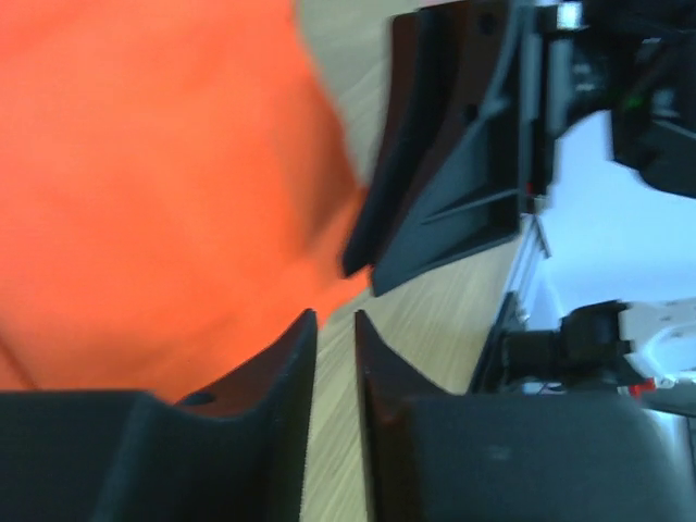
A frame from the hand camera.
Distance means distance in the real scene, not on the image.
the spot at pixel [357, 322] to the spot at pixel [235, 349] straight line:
10.4 cm.
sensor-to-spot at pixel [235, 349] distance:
21.1 cm.
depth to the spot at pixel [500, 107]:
17.9 cm.
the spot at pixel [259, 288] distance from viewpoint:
22.7 cm.
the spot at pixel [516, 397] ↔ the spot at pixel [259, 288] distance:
20.4 cm.
